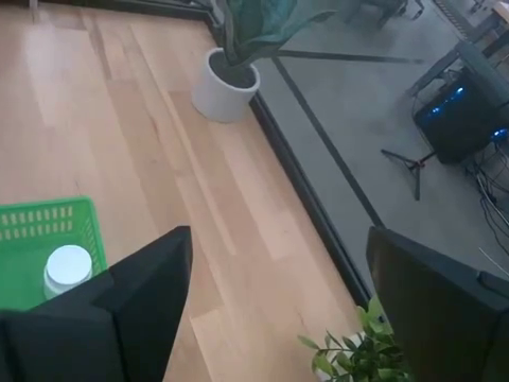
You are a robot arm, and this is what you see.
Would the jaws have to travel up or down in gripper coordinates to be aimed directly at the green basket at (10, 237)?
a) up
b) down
b)
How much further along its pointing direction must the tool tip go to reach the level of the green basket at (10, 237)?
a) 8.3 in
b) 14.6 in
a)
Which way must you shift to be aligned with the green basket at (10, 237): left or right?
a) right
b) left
b)
